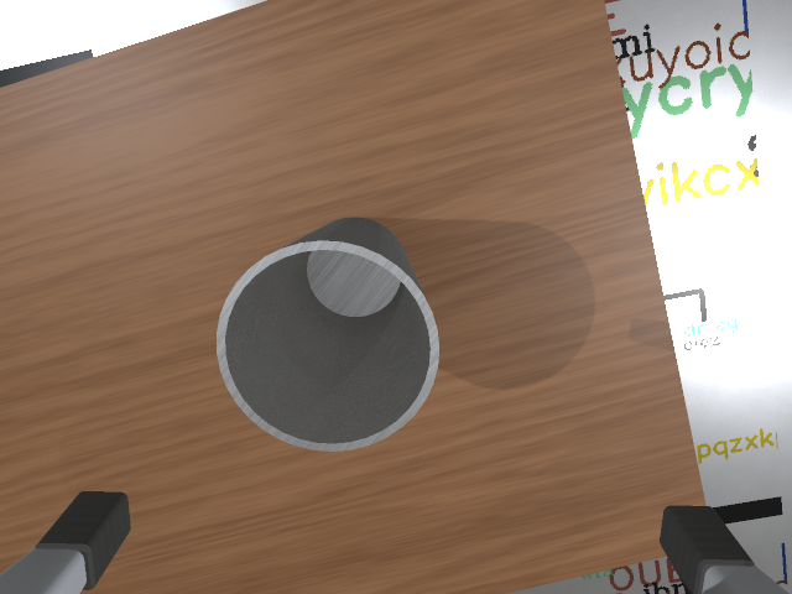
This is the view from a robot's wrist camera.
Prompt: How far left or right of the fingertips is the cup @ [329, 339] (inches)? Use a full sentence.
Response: Centering the tool tip on the cup @ [329, 339] calls for a sideways translation of 1.3 inches to the left.

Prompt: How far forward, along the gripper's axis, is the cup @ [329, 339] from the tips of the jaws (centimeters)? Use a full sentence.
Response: For the fingertips to be even with the cup @ [329, 339], the arm must advance 19.2 centimeters.

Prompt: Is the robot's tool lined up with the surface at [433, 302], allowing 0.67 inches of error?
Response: No

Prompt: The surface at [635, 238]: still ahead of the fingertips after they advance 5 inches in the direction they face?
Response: Yes

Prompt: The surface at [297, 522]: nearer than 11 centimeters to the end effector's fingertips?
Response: No

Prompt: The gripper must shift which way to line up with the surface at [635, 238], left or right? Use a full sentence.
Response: To bring the tool in line with the surface at [635, 238], nudge it right.

